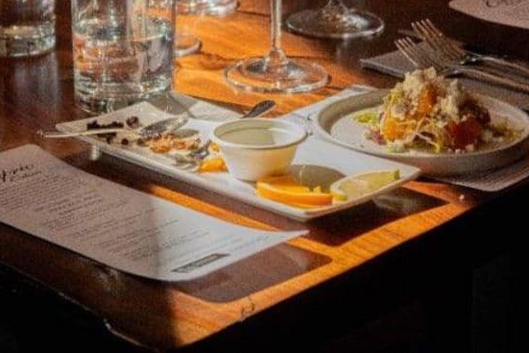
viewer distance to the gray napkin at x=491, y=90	1.74 meters
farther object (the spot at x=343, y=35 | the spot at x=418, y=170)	The spot at x=343, y=35
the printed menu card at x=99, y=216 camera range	1.51 meters
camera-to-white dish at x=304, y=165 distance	1.58 meters
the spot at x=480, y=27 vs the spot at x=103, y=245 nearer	The spot at x=103, y=245
